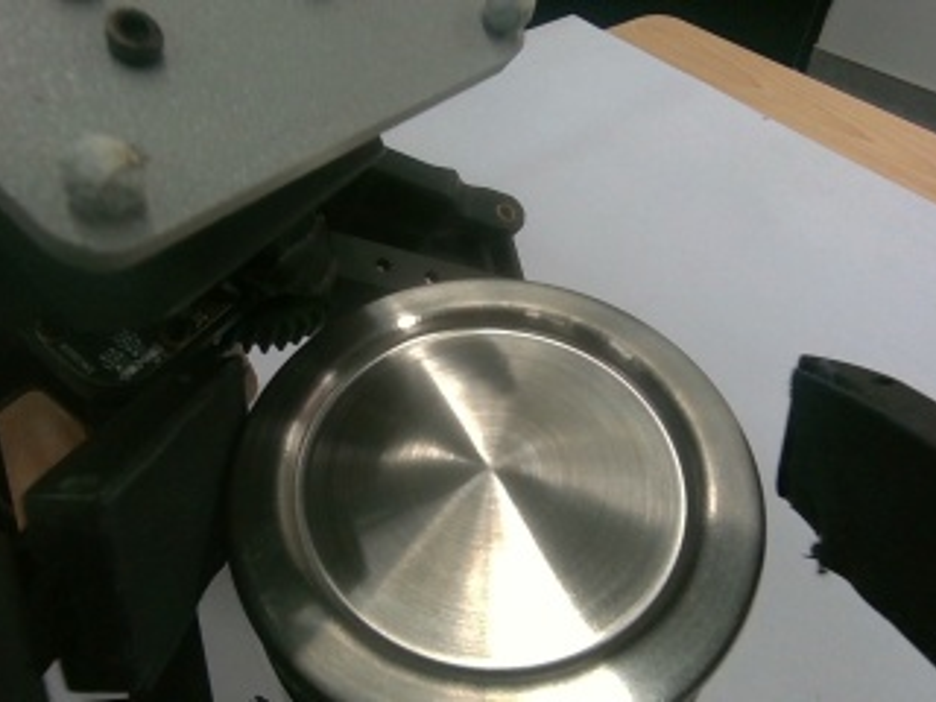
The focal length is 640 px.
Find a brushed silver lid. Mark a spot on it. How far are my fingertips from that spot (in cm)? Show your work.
Where the fingertips would meet: pixel (508, 387), depth ~ 11.2 cm
Brushed silver lid: pixel (498, 527), depth ~ 7.6 cm
Forward = object depth - fingertip depth = 7.6 - 11.2 = -3.6 cm
Right of the fingertips ~ -0.4 cm
Down from the fingertips ~ 1.5 cm
Total distance = sqrt(forward**2 + right**2 + down**2) = sqrt((-3.6)**2 + (-0.4)**2 + 1.5**2) = 3.9 cm
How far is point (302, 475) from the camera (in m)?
0.079
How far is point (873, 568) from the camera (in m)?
0.080
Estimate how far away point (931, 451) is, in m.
0.070
